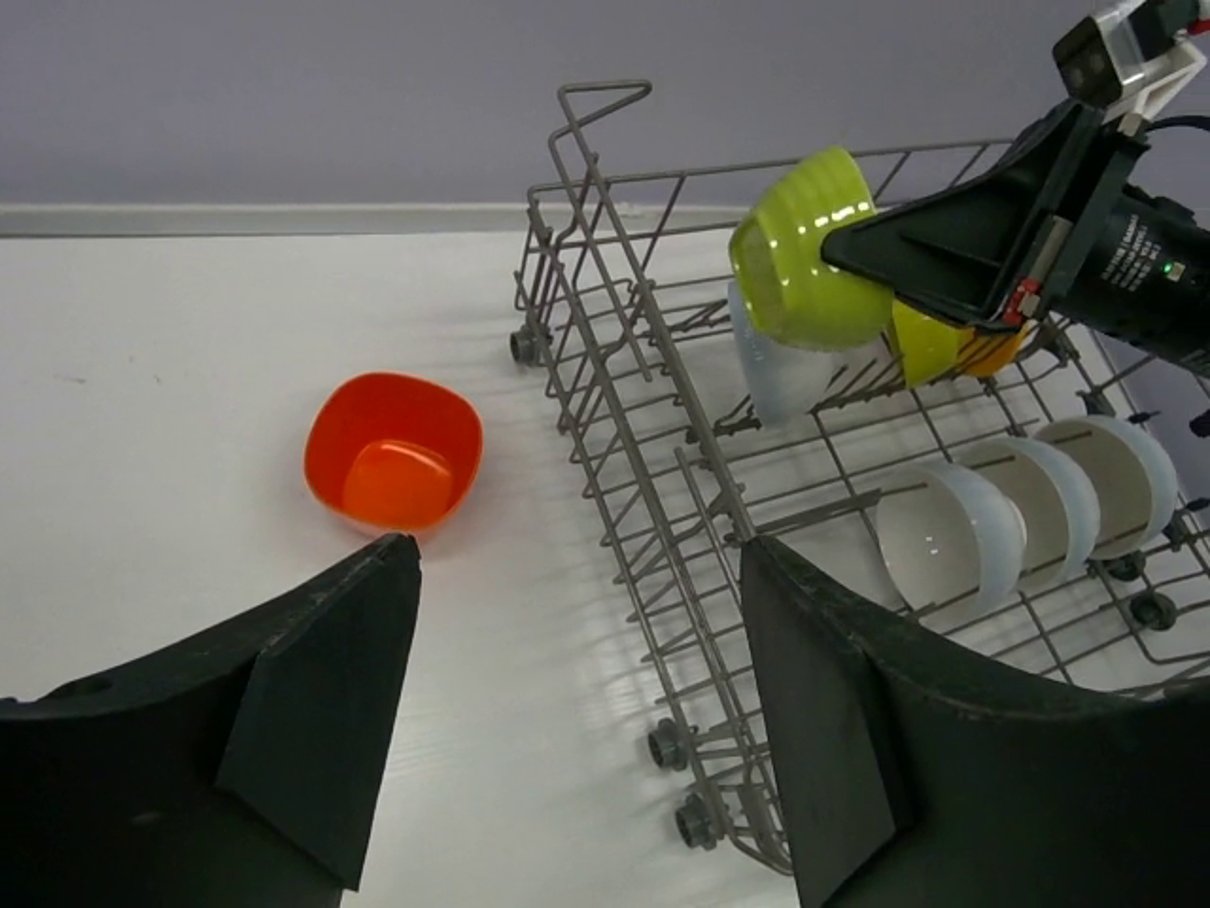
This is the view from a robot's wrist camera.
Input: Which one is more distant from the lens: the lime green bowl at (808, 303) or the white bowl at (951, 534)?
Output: The white bowl.
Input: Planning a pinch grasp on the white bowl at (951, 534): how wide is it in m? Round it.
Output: Around 0.11 metres.
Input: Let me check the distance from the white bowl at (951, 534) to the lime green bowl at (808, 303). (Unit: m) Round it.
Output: Around 0.24 metres.
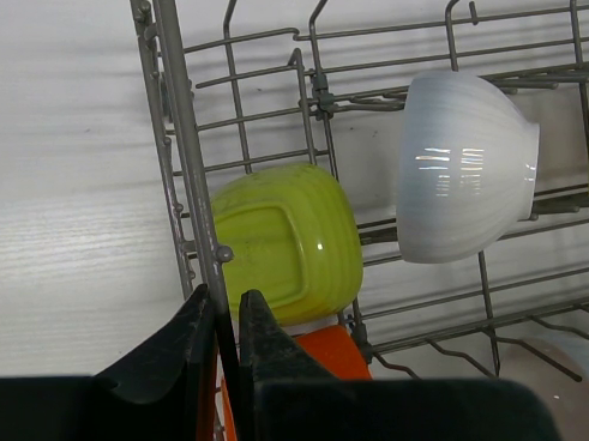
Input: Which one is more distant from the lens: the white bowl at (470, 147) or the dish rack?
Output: The white bowl.
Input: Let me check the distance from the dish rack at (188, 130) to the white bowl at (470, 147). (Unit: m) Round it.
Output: Around 0.17 metres.
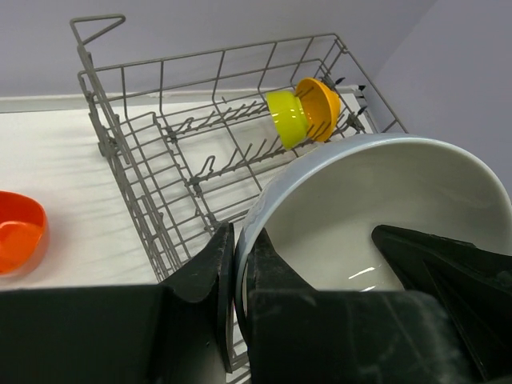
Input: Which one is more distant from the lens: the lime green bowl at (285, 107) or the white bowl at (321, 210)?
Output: The lime green bowl.
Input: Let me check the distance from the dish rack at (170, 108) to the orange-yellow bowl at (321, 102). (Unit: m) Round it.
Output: Around 0.29 metres.
